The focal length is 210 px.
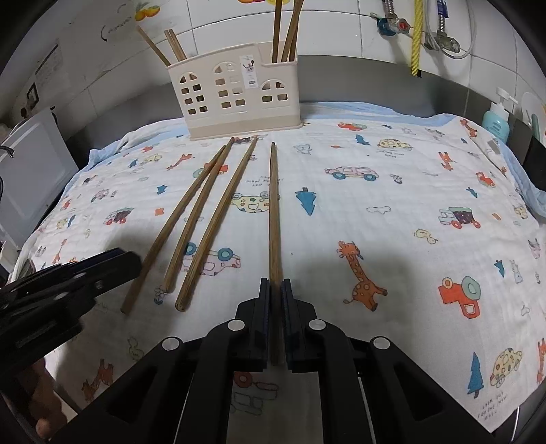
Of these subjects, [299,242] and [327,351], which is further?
[299,242]

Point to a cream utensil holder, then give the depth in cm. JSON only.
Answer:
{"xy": [235, 96], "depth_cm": 25.5}

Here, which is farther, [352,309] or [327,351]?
[352,309]

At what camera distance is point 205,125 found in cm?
29.7

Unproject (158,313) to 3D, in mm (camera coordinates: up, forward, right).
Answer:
(-58, 126, -81)

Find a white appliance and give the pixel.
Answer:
(30, 171)

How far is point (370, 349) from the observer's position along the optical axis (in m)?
0.062

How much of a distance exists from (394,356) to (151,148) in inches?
17.73

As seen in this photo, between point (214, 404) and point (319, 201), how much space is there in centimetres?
16.5

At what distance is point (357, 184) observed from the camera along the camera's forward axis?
0.188 metres

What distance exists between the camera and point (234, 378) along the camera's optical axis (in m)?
0.095

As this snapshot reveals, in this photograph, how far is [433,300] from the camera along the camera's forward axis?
105mm

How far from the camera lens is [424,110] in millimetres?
328

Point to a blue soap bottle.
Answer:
(497,120)

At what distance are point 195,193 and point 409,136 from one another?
0.322 m

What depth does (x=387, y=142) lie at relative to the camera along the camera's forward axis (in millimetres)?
242

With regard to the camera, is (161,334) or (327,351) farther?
(161,334)

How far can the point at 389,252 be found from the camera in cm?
13.6

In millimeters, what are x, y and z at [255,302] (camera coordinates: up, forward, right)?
(-34, 97, -8)
